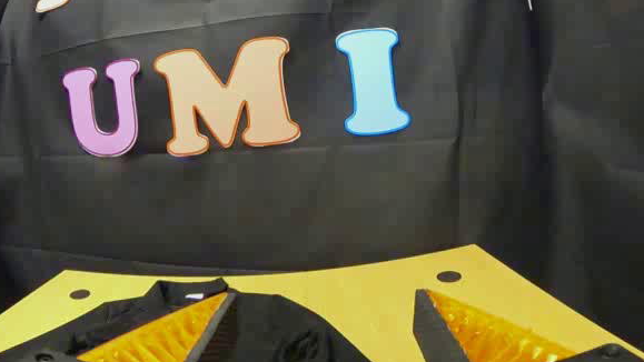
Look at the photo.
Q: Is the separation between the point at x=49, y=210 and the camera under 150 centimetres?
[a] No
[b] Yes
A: b
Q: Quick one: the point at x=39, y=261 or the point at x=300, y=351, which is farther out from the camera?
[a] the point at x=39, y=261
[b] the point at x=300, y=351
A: a
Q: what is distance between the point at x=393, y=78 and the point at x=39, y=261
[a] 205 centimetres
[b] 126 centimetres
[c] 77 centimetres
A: b
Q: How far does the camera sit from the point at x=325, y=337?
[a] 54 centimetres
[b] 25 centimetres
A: a
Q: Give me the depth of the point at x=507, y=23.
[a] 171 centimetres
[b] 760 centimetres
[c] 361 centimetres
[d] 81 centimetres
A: d
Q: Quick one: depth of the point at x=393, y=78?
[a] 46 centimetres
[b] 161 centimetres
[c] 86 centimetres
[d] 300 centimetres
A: c
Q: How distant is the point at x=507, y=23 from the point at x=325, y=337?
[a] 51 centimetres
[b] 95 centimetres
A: b
